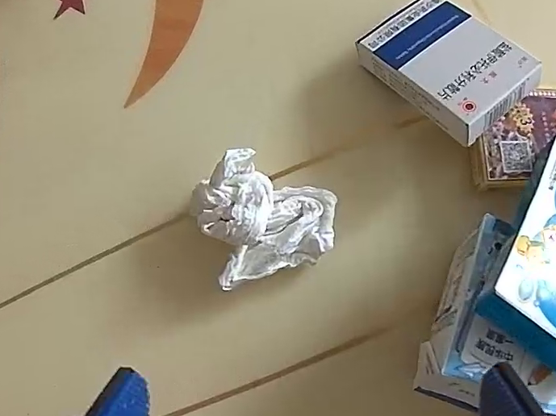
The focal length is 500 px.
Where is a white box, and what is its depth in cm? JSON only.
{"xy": [436, 55], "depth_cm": 24.5}
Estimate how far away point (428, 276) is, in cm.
26.6
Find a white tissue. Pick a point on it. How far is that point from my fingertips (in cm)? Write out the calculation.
Where the fingertips would meet: pixel (317, 373), depth ≈ 13.1 cm
White tissue: pixel (270, 226), depth ≈ 25.0 cm
Ahead = object depth - fingertip depth = 25.0 - 13.1 = 11.9 cm
Right of the fingertips ≈ -2.4 cm
Down from the fingertips ≈ -4.4 cm
Straight-line distance = √(ahead² + right² + down²) = √(11.9² + (-2.4)² + (-4.4)²) = 12.9 cm
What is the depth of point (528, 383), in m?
0.194
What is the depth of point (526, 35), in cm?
28.2
